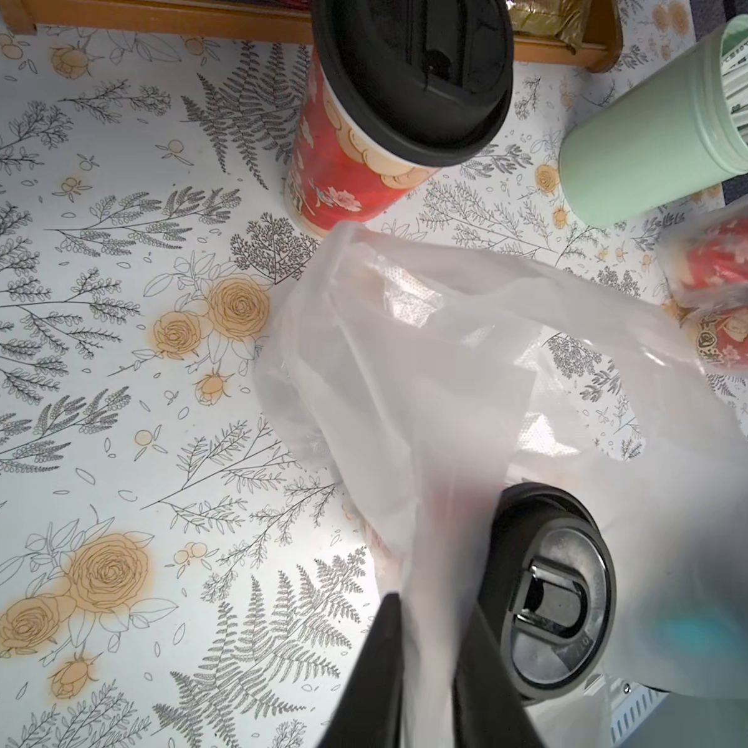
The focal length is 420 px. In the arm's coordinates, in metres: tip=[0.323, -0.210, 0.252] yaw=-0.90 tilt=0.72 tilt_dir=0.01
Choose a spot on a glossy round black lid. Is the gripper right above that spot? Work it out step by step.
Glossy round black lid: at (413, 58)
Going straight down, the gripper lands at: (421, 609)
Error right in the image: about 0.019 m
Error up in the image: about 0.161 m
Image right, in the arm's axes = (cos(yaw), sin(yaw)) = (cos(-0.90), sin(-0.90)) = (0.622, -0.783)
Image up, in the arm's axes = (-sin(yaw), cos(yaw)) = (0.783, 0.622)
Move = error right * image right + error up * image up = 0.019 * (0.622, -0.783) + 0.161 * (0.783, 0.622) = (0.138, 0.085) m
Goal = tip + move = (0.323, -0.210) + (0.138, 0.085) = (0.461, -0.125) m
Length of the move = sqrt(0.138^2 + 0.085^2) = 0.162 m
Lined up (within 0.02 m)? 0.162 >= 0.02, so no
